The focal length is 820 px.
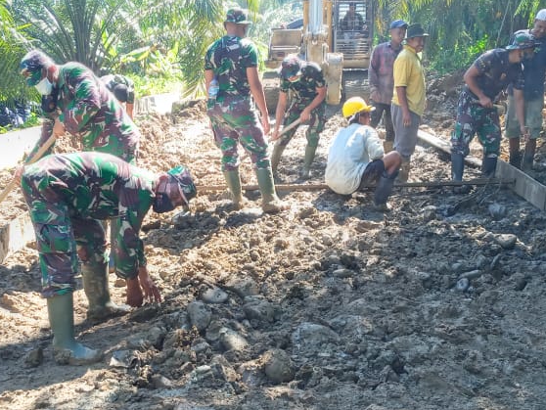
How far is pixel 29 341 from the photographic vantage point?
5072mm

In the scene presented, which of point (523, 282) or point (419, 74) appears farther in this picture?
point (419, 74)

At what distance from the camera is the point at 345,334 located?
4960 millimetres

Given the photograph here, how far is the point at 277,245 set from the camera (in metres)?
6.77

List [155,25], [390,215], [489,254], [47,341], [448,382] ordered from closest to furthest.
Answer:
[448,382], [47,341], [489,254], [390,215], [155,25]

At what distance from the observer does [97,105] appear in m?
6.30

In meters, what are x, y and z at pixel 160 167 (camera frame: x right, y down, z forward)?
(-1.41, -0.46, 10.34)

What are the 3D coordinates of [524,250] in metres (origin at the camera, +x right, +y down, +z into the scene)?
(1.99, 0.37, 6.54)

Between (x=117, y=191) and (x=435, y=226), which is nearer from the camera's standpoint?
(x=117, y=191)

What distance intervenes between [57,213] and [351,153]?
3.89 metres

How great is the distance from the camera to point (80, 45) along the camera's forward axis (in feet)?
40.8

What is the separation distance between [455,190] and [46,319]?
4.59m

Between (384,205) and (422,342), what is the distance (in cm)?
330

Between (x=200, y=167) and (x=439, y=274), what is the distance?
4780mm

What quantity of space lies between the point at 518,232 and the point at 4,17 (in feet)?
21.6

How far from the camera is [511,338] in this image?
16.1ft

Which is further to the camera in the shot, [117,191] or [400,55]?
[400,55]

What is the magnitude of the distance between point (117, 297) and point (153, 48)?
11857 mm

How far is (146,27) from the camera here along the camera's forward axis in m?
13.3

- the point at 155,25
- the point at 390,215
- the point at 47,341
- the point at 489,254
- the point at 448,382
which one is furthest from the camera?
the point at 155,25

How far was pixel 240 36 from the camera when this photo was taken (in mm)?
7807

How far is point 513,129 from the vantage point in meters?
8.91

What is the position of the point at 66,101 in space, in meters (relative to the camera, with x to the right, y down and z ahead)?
(-1.57, -0.78, 6.24)
